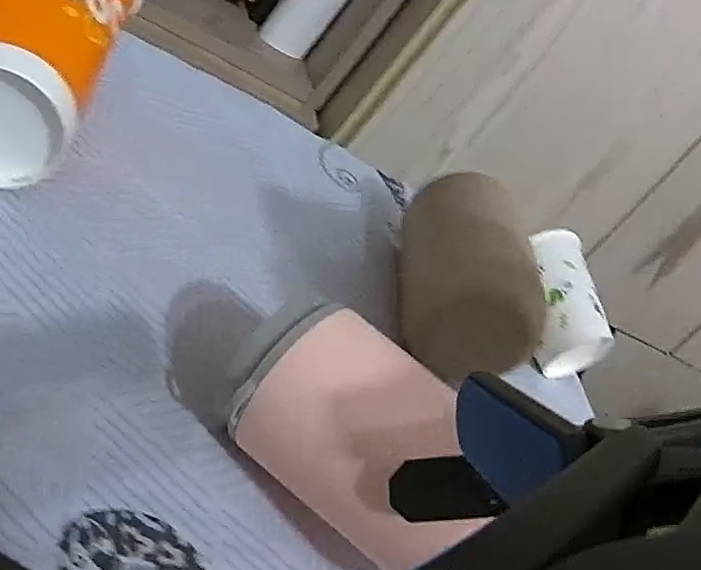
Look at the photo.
Input: What's the camera's distance to the spot at [194, 436] (cm)?
Output: ~24.6 cm
Input: Say the depth of the spot at [655, 480]. In cm, please.
Output: ~9.4 cm
Input: For this image, determine the depth of the spot at [466, 236]. In cm, please.
Output: ~36.4 cm
Input: Is the distance from the camera to the spot at [410, 47] smaller than the distance from the camera to the spot at [479, 308]? True or false?
Output: False
Input: Is the spot at [614, 235] or is the spot at [369, 42] the farther one from the camera?
Output: The spot at [614, 235]
Input: Report the point-to-point distance between the spot at [479, 308] and the spot at [369, 42]. In cm, please.
Output: ~45.9 cm
